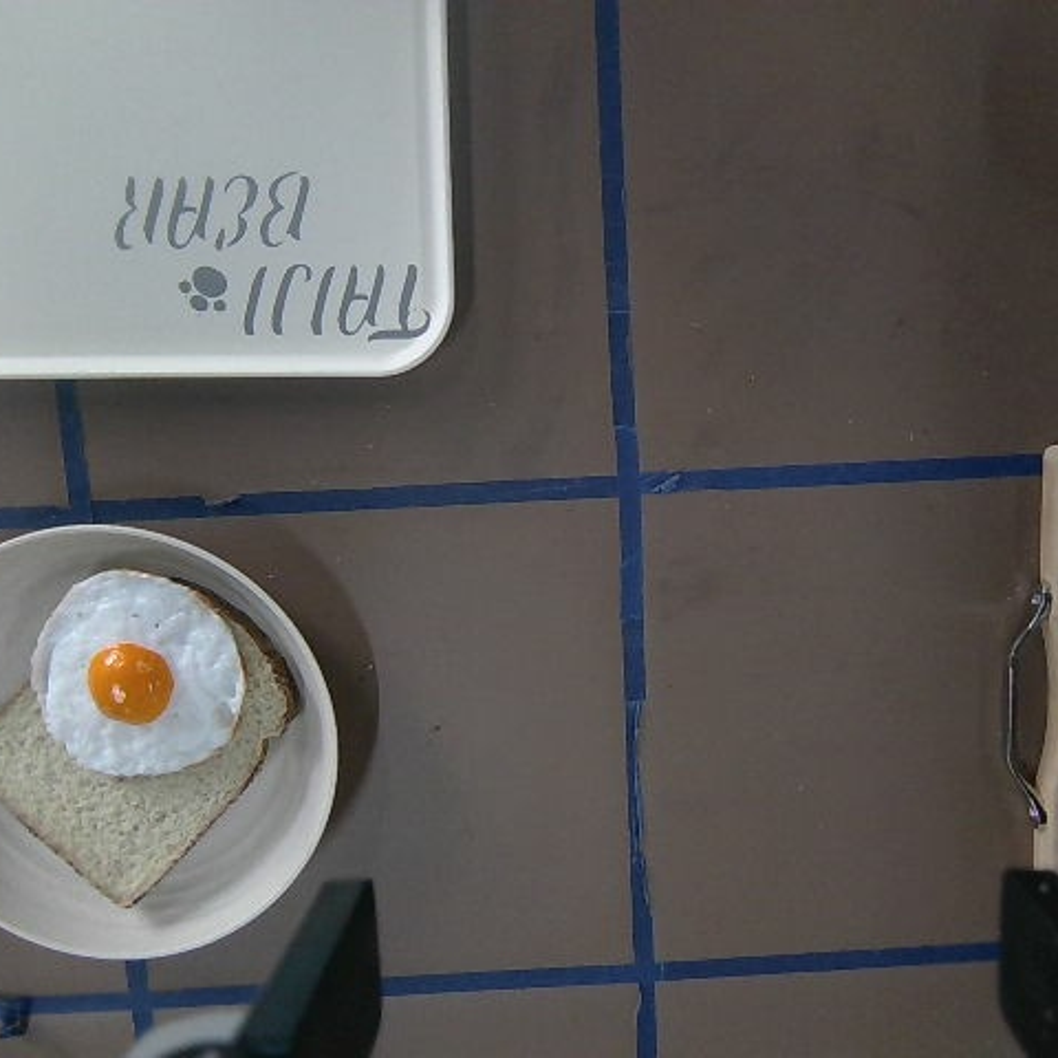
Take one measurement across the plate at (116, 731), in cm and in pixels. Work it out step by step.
True span ≈ 20.0 cm
Edges: (116, 527), (116, 957)
Span in the image = 957 - 527 = 430 px
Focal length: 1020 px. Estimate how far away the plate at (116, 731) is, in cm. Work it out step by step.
Depth = focal length × true span / span in the image = 1020 × 20.0 / 430 = 47.4 cm
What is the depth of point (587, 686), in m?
0.47
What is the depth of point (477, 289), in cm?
44.7
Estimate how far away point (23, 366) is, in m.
0.44
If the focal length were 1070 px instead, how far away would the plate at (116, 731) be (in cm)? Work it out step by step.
Depth = focal length × true span / span in the image = 1070 × 20.0 / 430 = 49.8 cm
